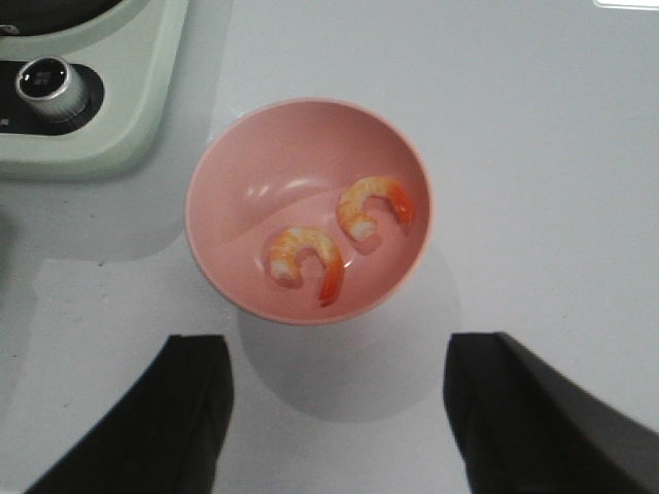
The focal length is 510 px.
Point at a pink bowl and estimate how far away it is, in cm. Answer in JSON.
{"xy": [275, 174], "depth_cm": 32.2}
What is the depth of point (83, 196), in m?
0.350
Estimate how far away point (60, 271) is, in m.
0.331
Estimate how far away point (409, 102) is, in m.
0.365
